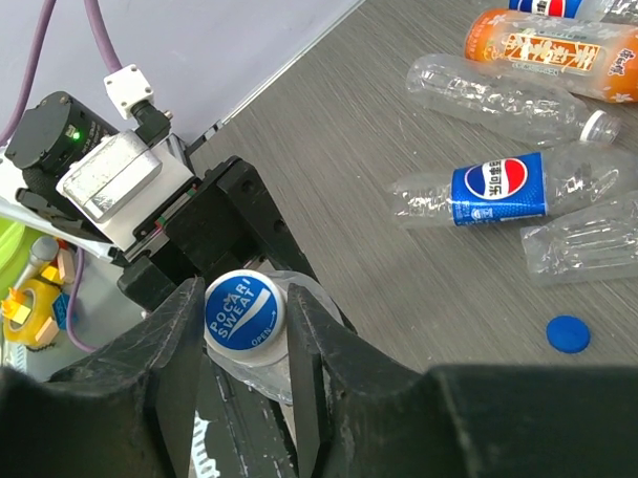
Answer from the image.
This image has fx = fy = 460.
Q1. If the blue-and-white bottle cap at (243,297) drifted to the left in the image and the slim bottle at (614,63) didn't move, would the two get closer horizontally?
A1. No

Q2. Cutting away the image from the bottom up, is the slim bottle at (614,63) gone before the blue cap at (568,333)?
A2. No

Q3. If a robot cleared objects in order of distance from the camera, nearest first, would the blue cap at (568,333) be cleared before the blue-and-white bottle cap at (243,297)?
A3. No

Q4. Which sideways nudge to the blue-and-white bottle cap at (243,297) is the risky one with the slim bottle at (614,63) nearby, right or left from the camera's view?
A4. Right

